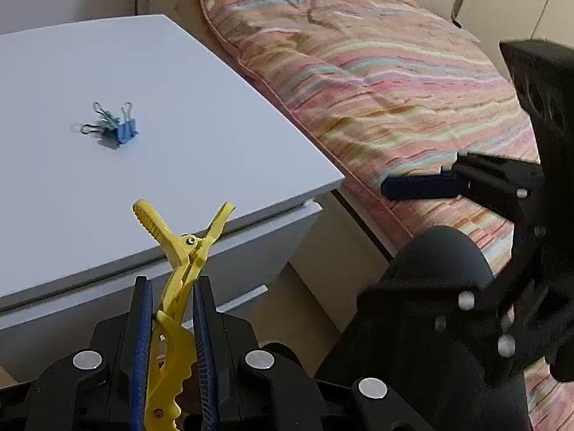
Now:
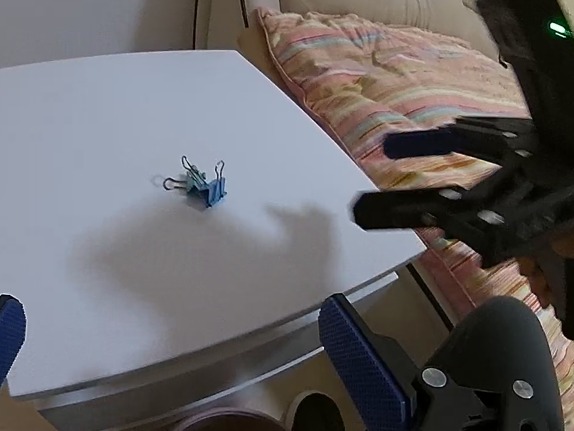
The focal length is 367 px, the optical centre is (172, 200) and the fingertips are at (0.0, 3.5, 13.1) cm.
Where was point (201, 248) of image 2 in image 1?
[111, 179]
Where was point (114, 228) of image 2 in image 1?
[35, 169]
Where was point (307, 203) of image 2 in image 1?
[222, 139]
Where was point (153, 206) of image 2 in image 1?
[72, 149]
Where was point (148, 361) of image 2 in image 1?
[58, 275]
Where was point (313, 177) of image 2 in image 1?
[227, 117]
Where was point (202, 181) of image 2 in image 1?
[115, 123]
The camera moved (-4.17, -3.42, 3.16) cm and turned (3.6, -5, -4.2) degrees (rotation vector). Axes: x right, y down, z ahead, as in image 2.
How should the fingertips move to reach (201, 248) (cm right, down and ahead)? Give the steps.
In image 1: (111, 179)
Lens distortion: small
Without the rotation = (111, 179) rotated by (-3.6, 5, 4.2) degrees = (144, 199)
Parallax in x = 144 - 201 = -57 px
Pixels from centre = 144 - 172 = -28 px
Depth = (focal length · move right - pixels from centre · move ahead) / parallax = (367 · (-4.17) - (-28) · 3.16) / (-57) = (-1530.39 - (-88.48)) / (-57) = -1441.91 / (-57) = 25.3 cm
Right of the camera = (x - centre x) · depth / focal length = (201 - 172) · 25.3 / 367 = 2.0 cm
Down from the camera = (y - centre y) · depth / focal length = (248 - 200) · 25.3 / 367 = 3.3 cm
Offset = (right, down, depth) - fingertips = (2.0, 3.3, 25.3) - (0.0, 3.5, 13.1) = (2.0, -0.2, 12.2) cm
If I closed now, would that point be between the fingertips? no
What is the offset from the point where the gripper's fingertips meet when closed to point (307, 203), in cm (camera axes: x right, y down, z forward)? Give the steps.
In image 1: (222, 139)
Lens distortion: too large to triangulate
Depth ≈ 29.8 cm
Right of the camera ≈ 11.5 cm
Down from the camera ≈ 0.2 cm
Offset = (right, down, depth) - fingertips = (11.5, 0.2, 29.8) - (0.0, 3.5, 13.1) = (11.5, -3.3, 16.7) cm
If I closed now, would that point be between the fingertips? no
